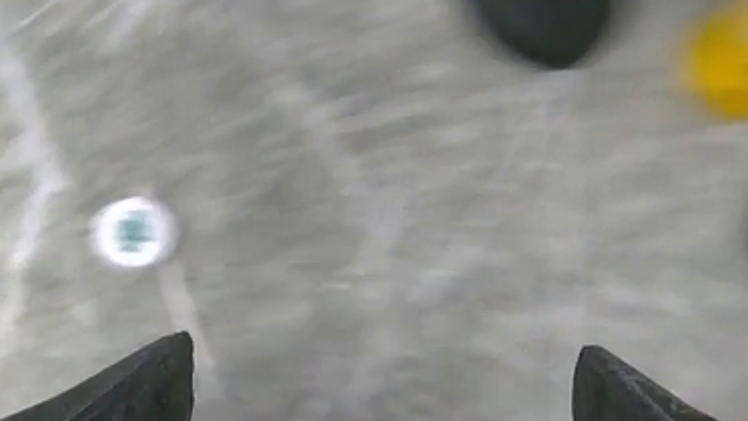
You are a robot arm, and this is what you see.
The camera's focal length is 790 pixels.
**5.2 centimetres wide hole, the white cap pass or not**
Yes

